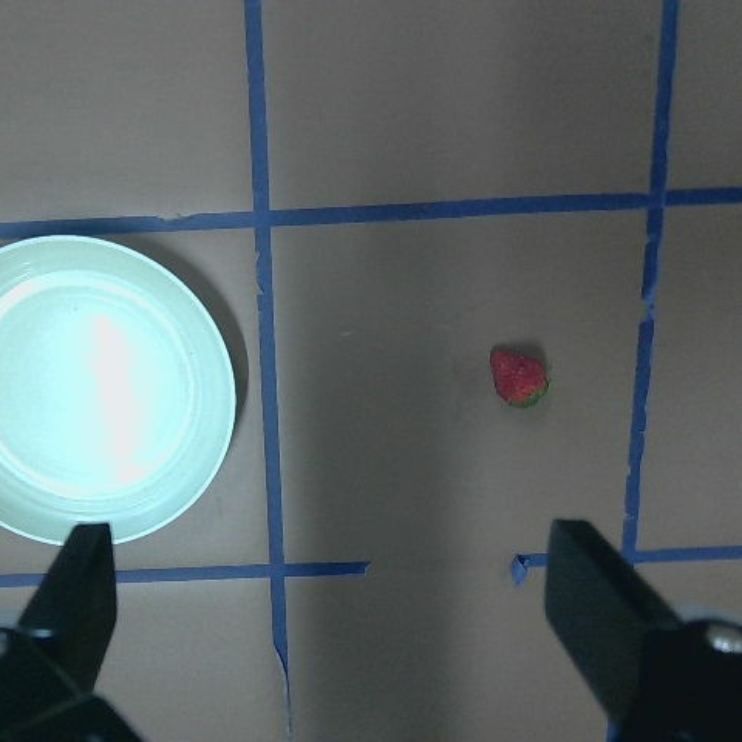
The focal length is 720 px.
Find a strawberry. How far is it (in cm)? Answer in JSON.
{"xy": [520, 374], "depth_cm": 43.6}
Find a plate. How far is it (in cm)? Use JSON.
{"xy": [76, 394], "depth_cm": 46.0}
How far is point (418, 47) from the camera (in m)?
0.418
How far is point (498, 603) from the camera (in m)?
0.500
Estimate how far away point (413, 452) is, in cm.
47.4
